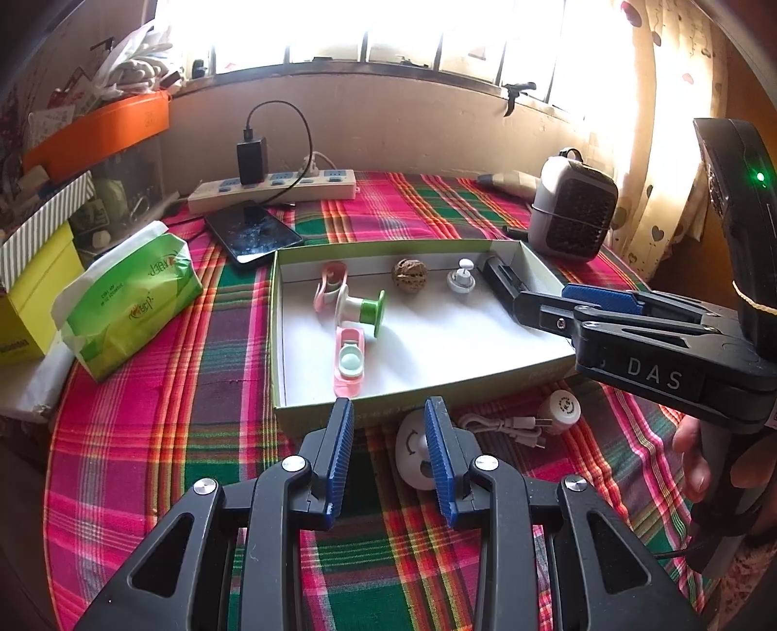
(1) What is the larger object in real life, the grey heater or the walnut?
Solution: The grey heater
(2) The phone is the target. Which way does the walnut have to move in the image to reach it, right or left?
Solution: Left
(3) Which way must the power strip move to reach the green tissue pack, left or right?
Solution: Left
